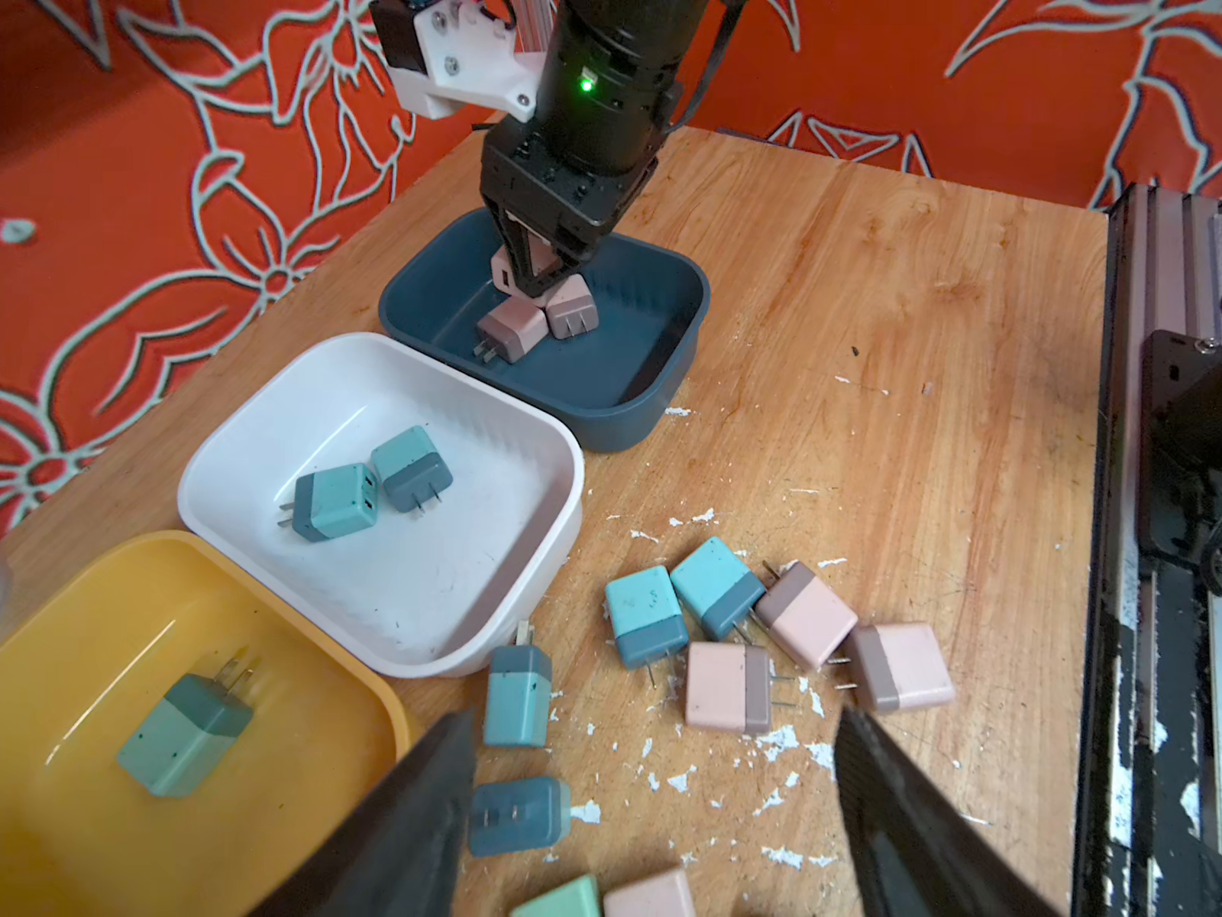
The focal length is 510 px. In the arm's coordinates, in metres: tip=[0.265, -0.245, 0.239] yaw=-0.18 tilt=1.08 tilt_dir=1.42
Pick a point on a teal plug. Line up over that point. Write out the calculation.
Teal plug: pixel (517, 817)
Where the gripper would land: (679, 794)
Error right in the picture ≈ -0.074 m
Error up in the picture ≈ -0.009 m
Picture right, in the arm's axes = (cos(yaw), sin(yaw)) = (cos(-0.18), sin(-0.18)) = (0.984, -0.179)
Picture up, in the arm's axes = (-sin(yaw), cos(yaw)) = (0.179, 0.984)
Move = error right × picture right + error up × picture up = -0.074 × (0.984, -0.179) + (-0.009) × (0.179, 0.984) = (-0.074, 0.004) m
New position = tip + move = (0.265, -0.245) + (-0.074, 0.004) = (0.191, -0.241) m
Length of the move = √((-0.074)² + 0.004²) = 0.074 m
Lined up already (within 0.02 m)? 0.074 ≥ 0.02, so no
